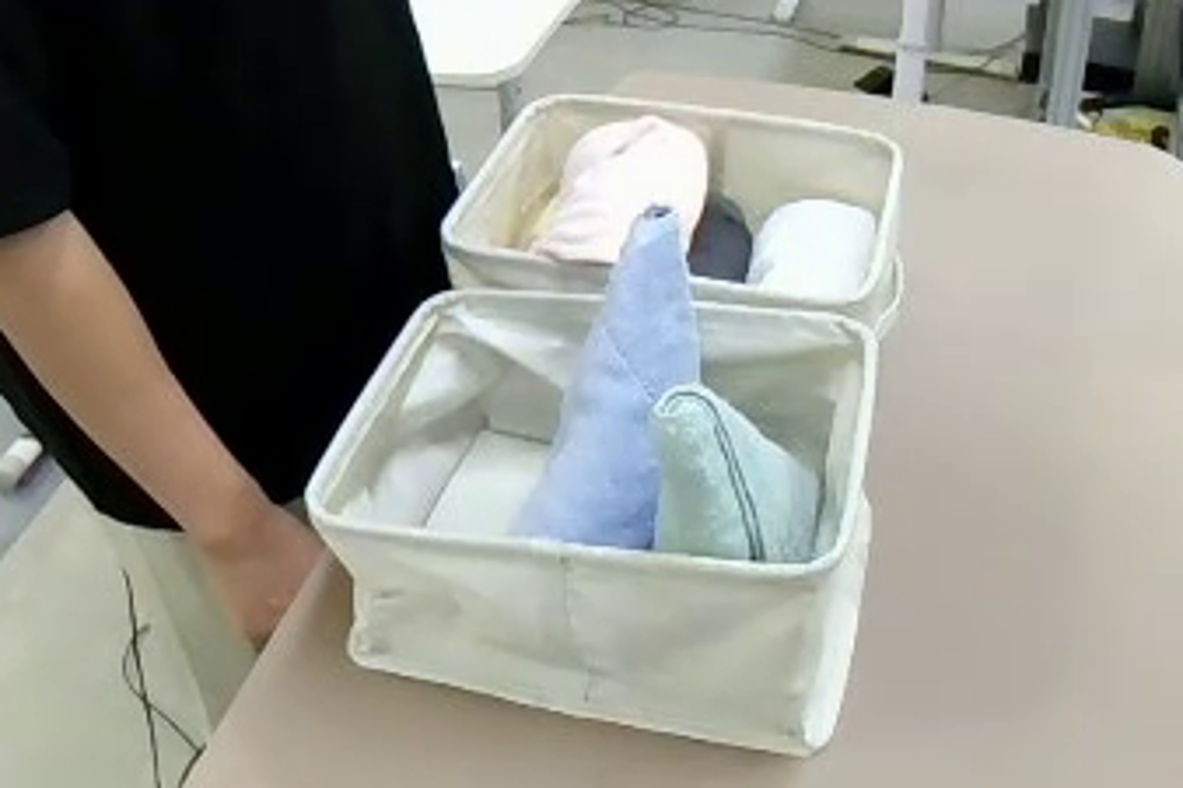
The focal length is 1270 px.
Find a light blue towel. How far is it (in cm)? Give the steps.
Location: (743, 499)
Opposite edges: (736, 411), (736, 558)
Span in the image = 558 − 411 = 147 px
Actual span ≈ 7.0 cm
Distance = focal length × actual span ÷ span in the image = 1270 × 7.0 ÷ 147 = 60.5 cm
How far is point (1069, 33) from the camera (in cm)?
211.0
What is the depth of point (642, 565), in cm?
59.3
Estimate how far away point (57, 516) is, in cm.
216.1
